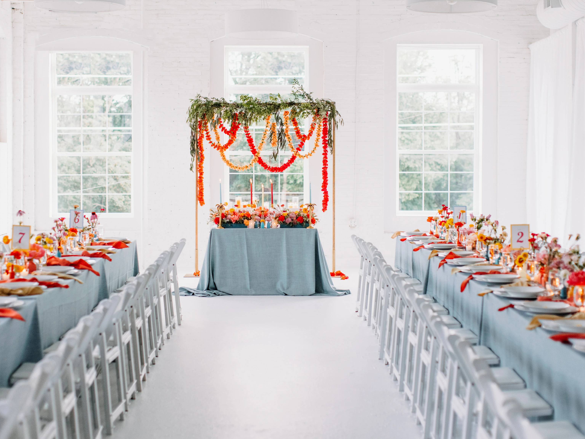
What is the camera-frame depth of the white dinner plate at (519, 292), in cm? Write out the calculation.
Opposite edges: (492, 292), (545, 292)
True span across the line of sight ≈ 32.8 cm
Apparent span = 545 - 492 = 53 px
Focal length ≈ 680 px
Distance from the camera = focal length * true span / apparent span = 680 * 32.8 / 53 = 420.8 cm
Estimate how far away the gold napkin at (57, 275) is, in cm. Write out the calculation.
Opposite edges: (31, 273), (82, 282)
True span across the line of sight ≈ 37.9 cm
Apparent span = sqrt((82 - 31)^2 + (282 - 273)^2) = 52 px
Distance from the camera = focal length * true span / apparent span = 680 * 37.9 / 52 = 495.6 cm
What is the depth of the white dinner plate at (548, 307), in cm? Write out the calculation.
Opposite edges: (514, 307), (576, 307)
True span across the line of sight ≈ 35.0 cm
Apparent span = 576 - 514 = 62 px
Distance from the camera = focal length * true span / apparent span = 680 * 35.0 / 62 = 383.9 cm
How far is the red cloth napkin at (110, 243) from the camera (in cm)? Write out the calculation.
Opposite edges: (90, 244), (127, 244)
True span across the line of sight ≈ 36.8 cm
Apparent span = 127 - 90 = 37 px
Distance from the camera = focal length * true span / apparent span = 680 * 36.8 / 37 = 676.3 cm
